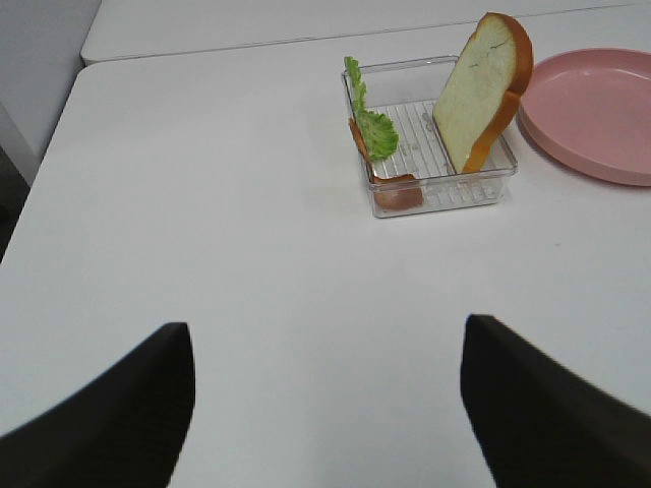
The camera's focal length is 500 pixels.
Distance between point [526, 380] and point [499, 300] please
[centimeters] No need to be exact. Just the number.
34
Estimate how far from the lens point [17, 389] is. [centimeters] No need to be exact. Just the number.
38
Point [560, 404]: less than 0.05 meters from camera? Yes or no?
No
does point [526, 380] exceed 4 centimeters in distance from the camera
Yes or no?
Yes
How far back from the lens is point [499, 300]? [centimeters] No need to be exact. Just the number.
41
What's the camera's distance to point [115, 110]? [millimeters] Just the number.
612
